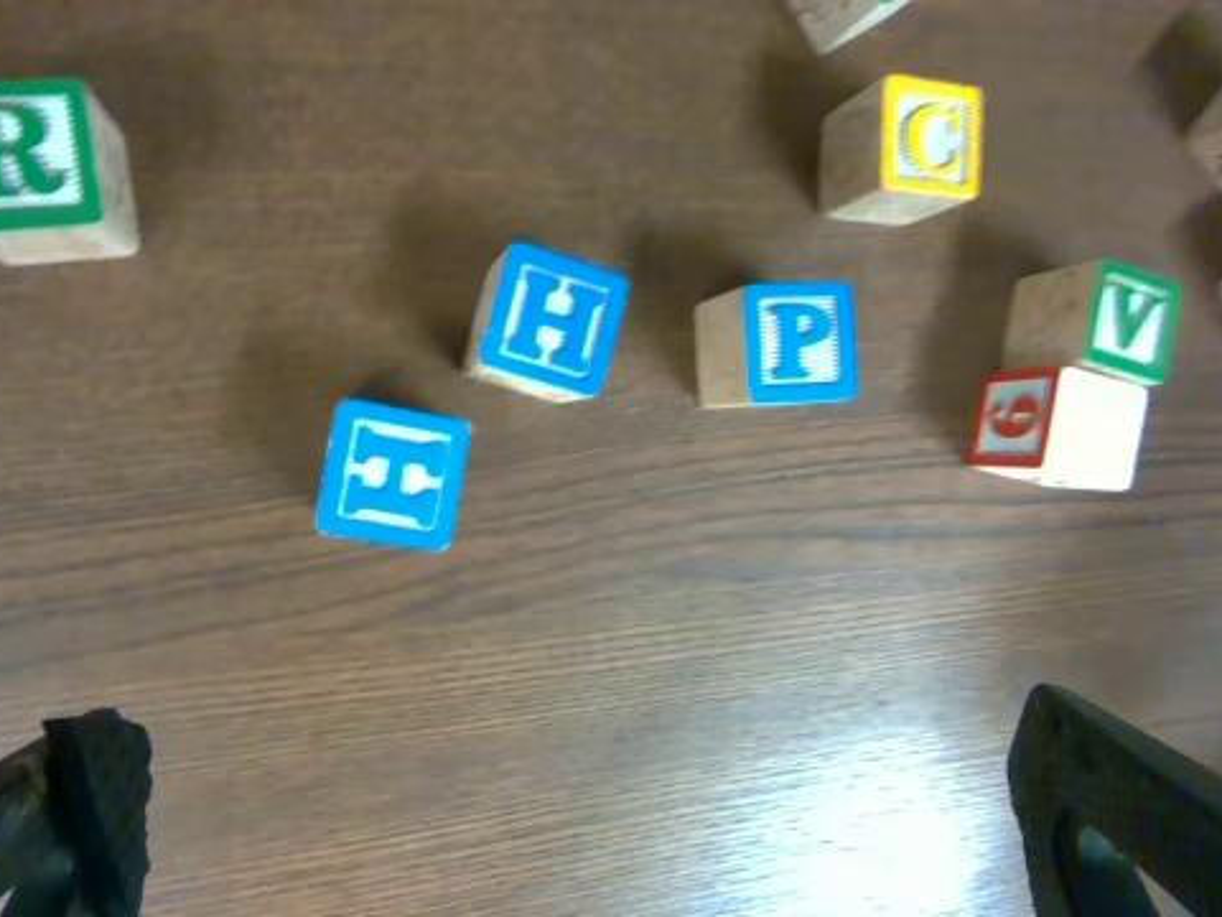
Question: What's the cube at (775, 329)'s width? Use a full sentence.
Answer: A gripper closing on the cube at (775, 329) needs an opening of about 4.1 centimeters.

